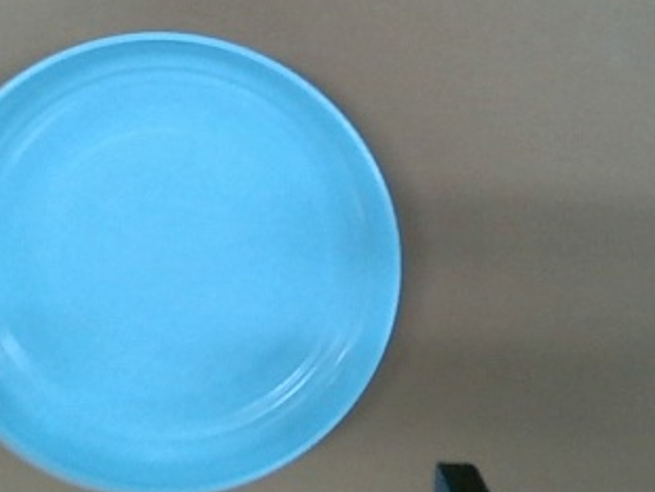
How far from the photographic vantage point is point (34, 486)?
1.237 feet

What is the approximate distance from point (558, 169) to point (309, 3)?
13.1 centimetres

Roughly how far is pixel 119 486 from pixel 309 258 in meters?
0.129

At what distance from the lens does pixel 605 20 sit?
35.3 cm

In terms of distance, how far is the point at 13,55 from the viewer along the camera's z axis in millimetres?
330

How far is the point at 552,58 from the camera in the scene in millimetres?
355

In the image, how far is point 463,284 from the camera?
0.375 m

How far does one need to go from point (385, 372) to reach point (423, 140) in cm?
10.7

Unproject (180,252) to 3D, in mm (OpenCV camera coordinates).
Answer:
(-64, 3, 352)

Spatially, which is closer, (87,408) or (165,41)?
(165,41)

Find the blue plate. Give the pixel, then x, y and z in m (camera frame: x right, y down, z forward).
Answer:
[159,265], at (-0.073, 0.008, 0.352)

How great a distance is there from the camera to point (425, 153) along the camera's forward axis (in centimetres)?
35.9

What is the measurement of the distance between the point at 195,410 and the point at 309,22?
0.177 meters

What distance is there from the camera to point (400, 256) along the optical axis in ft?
1.208

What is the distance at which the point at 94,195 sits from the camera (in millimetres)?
342

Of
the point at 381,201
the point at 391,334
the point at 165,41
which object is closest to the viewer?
the point at 165,41

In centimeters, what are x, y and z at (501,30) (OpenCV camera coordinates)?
(7.4, -9.2, 34.9)
